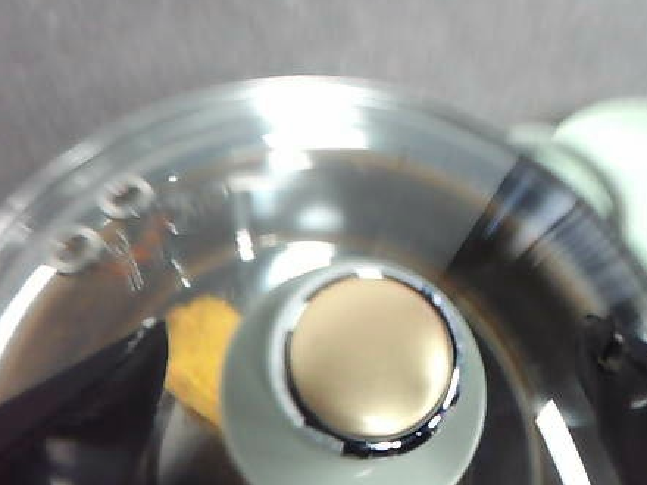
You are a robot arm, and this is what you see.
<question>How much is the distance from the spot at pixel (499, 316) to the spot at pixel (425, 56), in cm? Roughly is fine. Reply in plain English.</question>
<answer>Just about 24 cm.</answer>
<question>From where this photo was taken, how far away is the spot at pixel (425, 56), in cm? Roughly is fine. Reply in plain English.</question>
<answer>Somewhere near 46 cm.</answer>
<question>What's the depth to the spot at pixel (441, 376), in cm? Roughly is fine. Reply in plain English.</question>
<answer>About 16 cm from the camera.</answer>
